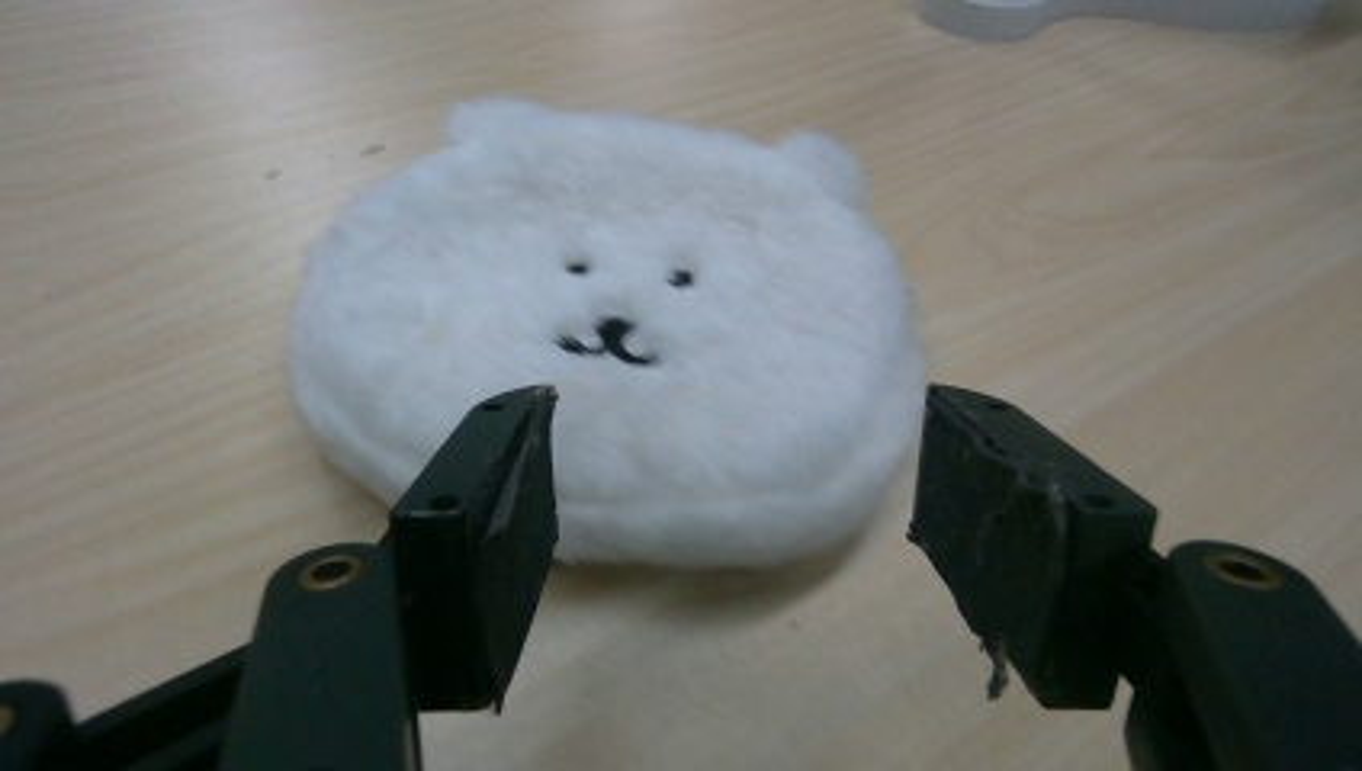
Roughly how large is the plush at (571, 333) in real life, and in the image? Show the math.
True size ≈ 14.2 cm
Edge pixels: (296, 304), (919, 371)
Apparent size = √((919 - 296)² + (371 - 304)²) = 627 px
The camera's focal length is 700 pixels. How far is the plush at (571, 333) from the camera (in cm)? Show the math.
Distance = focal length × true size / apparent size = 700 × 14.2 / 627 = 15.9 cm
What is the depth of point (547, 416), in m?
0.096
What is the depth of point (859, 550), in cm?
15.0
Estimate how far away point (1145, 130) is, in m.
0.273
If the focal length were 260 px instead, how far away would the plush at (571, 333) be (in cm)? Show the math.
Distance = focal length × true size / apparent size = 260 × 14.2 / 627 = 5.9 cm
